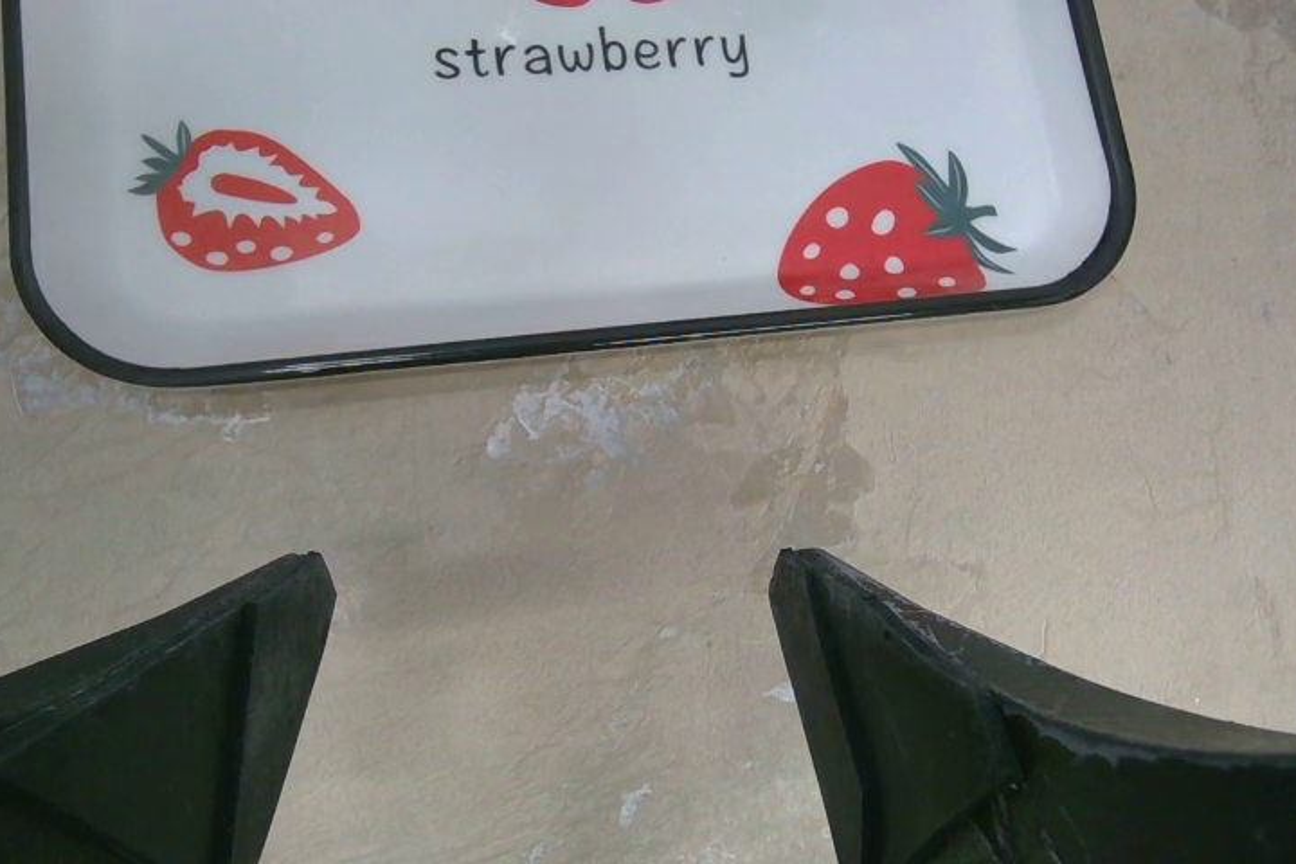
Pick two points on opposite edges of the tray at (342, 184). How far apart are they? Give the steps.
Actual span ~ 35.2 cm
Edge pixels: (13, 193), (1133, 193)
Span in pixels = 1133 - 13 = 1120 px
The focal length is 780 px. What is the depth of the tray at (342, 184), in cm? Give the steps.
Depth = focal length * actual span / span in pixels = 780 * 35.2 / 1120 = 24.5 cm
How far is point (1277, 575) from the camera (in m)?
0.27
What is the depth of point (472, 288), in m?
0.24
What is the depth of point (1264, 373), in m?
0.28
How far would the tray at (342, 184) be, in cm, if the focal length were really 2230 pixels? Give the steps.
Depth = focal length * actual span / span in pixels = 2230 * 35.2 / 1120 = 70.1 cm
